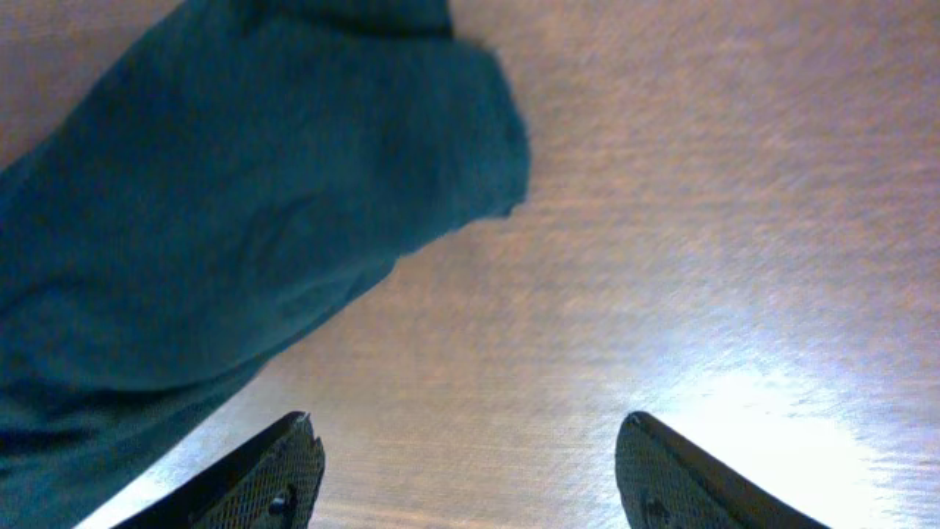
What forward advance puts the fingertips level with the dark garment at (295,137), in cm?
13.7

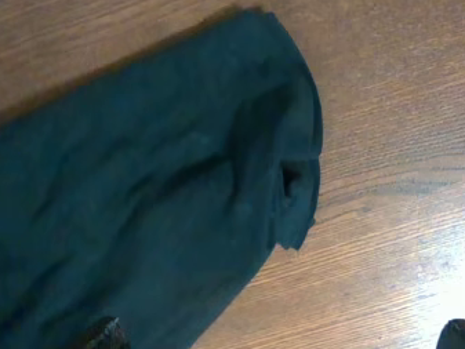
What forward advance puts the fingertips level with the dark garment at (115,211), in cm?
20.2

